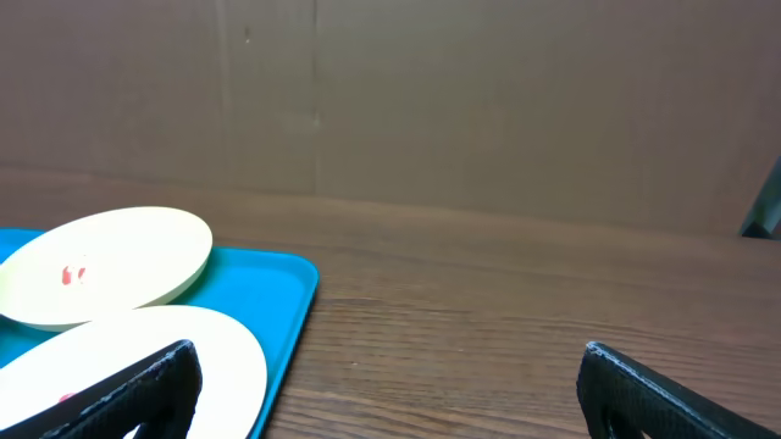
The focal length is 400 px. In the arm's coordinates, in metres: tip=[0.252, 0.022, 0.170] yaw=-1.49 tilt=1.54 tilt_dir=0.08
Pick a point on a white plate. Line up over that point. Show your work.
White plate: at (209, 355)
Spot straight below the gripper: below the image
Error right in the image ≈ -0.132 m
Error up in the image ≈ 0.158 m
Image right, in the arm's axes = (cos(yaw), sin(yaw)) = (cos(-1.49), sin(-1.49)) = (0.081, -0.997)
Image up, in the arm's axes = (-sin(yaw), cos(yaw)) = (0.997, 0.081)
Move = error right · image right + error up · image up = -0.132 · (0.081, -0.997) + 0.158 · (0.997, 0.081) = (0.147, 0.144) m
Goal = tip + move = (0.252, 0.022) + (0.147, 0.144) = (0.399, 0.166) m
Distance to move = √(0.147² + 0.144²) = 0.206 m
Lined up before the move (within 0.02 m)? 0.206 ≥ 0.02, so no
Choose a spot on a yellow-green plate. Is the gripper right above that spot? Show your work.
Yellow-green plate: at (111, 261)
Spot straight below the gripper: below the image
Error right in the image ≈ -0.286 m
Error up in the image ≈ 0.280 m
Image right, in the arm's axes = (cos(yaw), sin(yaw)) = (cos(-1.49), sin(-1.49)) = (0.081, -0.997)
Image up, in the arm's axes = (-sin(yaw), cos(yaw)) = (0.997, 0.081)
Move = error right · image right + error up · image up = -0.286 · (0.081, -0.997) + 0.280 · (0.997, 0.081) = (0.256, 0.308) m
Goal = tip + move = (0.252, 0.022) + (0.256, 0.308) = (0.508, 0.330) m
Distance to move = √(0.256² + 0.308²) = 0.400 m
Lined up (within 0.02 m)? 0.400 ≥ 0.02, so no
